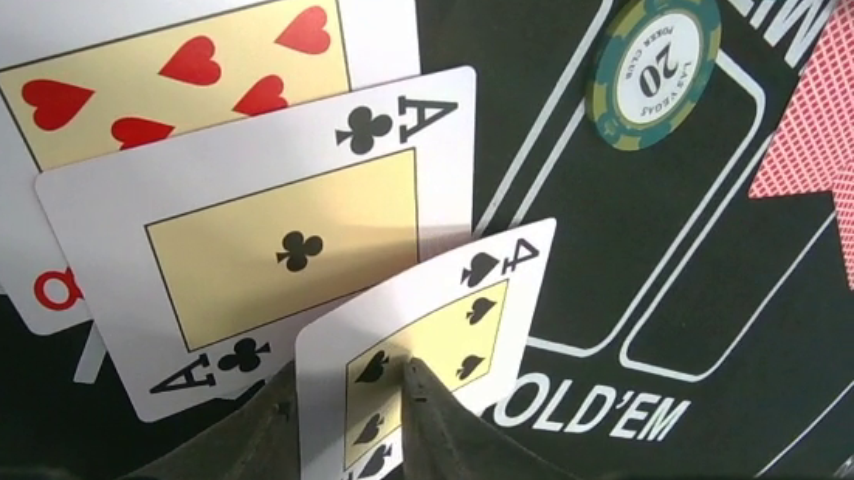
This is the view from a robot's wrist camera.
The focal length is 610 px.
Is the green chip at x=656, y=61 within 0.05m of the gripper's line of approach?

No

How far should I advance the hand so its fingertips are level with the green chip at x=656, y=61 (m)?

0.055

